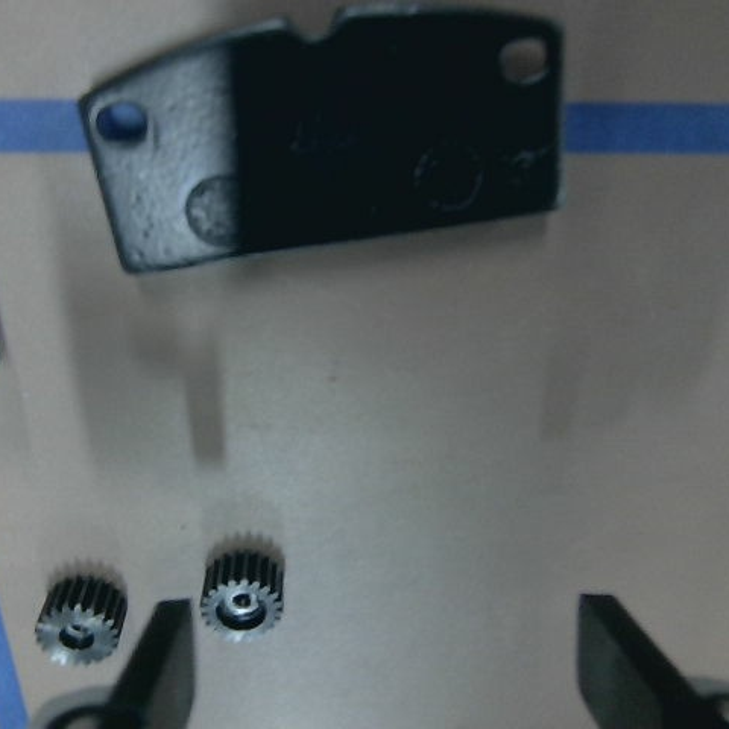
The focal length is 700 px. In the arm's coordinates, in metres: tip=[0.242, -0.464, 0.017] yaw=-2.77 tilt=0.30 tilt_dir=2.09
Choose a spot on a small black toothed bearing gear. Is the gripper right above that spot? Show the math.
Small black toothed bearing gear: pixel (240, 603)
Going straight down, the gripper lands at: (368, 537)
Offset right in the image ≈ -0.035 m
Offset up in the image ≈ -0.015 m
Image right, in the arm's axes = (cos(yaw), sin(yaw)) = (cos(-2.77), sin(-2.77)) = (-0.932, -0.363)
Image up, in the arm's axes = (-sin(yaw), cos(yaw)) = (0.363, -0.932)
Move = offset right * image right + offset up * image up = -0.035 * (-0.932, -0.363) + (-0.015) * (0.363, -0.932) = (0.027, 0.027) m
Target = tip + move = (0.242, -0.464) + (0.027, 0.027) = (0.269, -0.437) m
Distance to move = sqrt(0.027^2 + 0.027^2) = 0.038 m
Lined up (within 0.02 m)? 0.038 >= 0.02, so no
